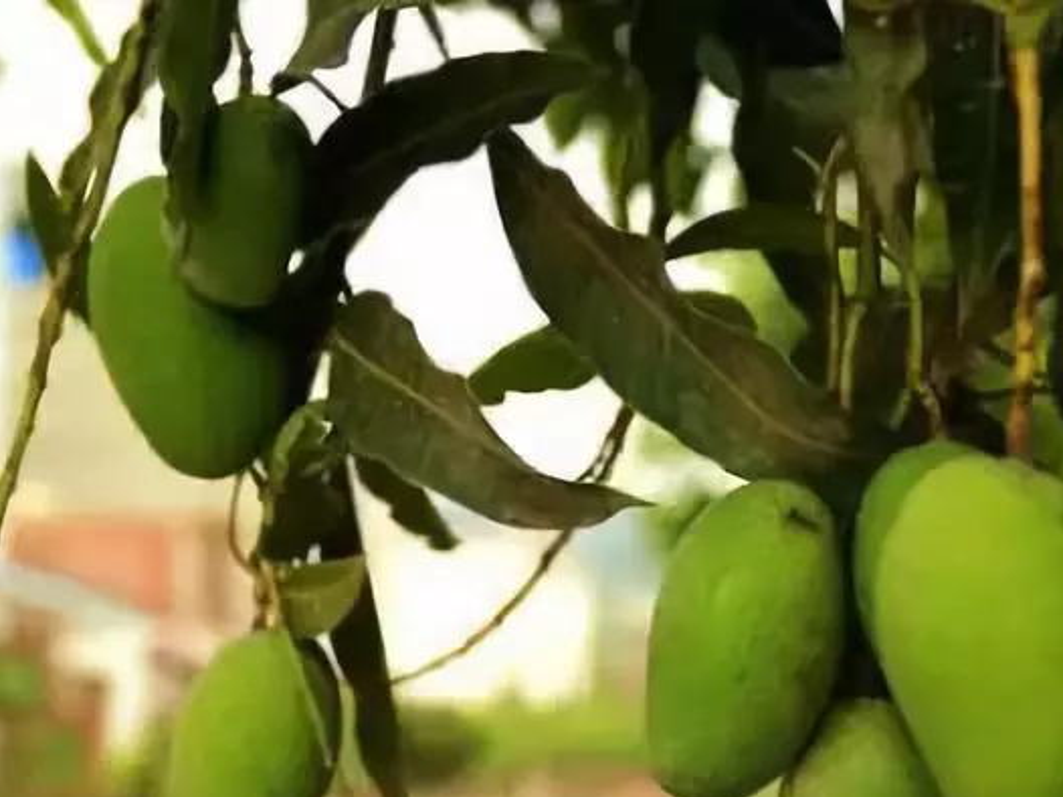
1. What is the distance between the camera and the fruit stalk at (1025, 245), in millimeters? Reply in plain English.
From where the picture was taken, the fruit stalk at (1025, 245) is about 916 millimetres away.
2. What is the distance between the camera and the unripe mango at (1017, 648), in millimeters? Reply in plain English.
From where the picture was taken, the unripe mango at (1017, 648) is about 928 millimetres away.
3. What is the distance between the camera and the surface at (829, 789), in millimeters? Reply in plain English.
From where the picture was taken, the surface at (829, 789) is about 976 millimetres away.
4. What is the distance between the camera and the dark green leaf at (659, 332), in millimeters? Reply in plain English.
From where the picture was taken, the dark green leaf at (659, 332) is about 1057 millimetres away.
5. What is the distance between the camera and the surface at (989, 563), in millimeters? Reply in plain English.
From where the picture was taken, the surface at (989, 563) is about 928 millimetres away.
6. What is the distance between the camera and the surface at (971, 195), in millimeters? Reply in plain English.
From where the picture was taken, the surface at (971, 195) is about 1168 millimetres away.
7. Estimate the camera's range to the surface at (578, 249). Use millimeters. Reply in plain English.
From the lens, the surface at (578, 249) is about 1085 millimetres away.
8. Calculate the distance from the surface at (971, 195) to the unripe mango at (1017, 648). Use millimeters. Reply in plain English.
The vector from the surface at (971, 195) to the unripe mango at (1017, 648) has a length of 278 millimetres.
